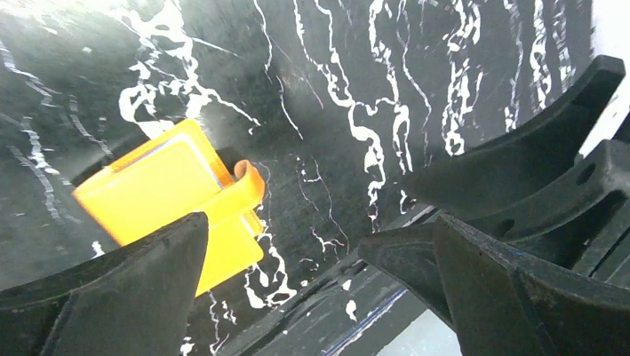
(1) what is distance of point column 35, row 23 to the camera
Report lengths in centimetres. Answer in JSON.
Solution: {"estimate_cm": 19.9}
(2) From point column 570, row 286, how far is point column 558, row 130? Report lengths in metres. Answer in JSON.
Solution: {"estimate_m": 0.128}
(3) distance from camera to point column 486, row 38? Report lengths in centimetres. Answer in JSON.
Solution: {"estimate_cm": 38.2}
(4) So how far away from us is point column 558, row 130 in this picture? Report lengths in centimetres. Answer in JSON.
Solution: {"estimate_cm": 17.7}
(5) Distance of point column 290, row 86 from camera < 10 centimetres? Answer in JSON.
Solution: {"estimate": false}
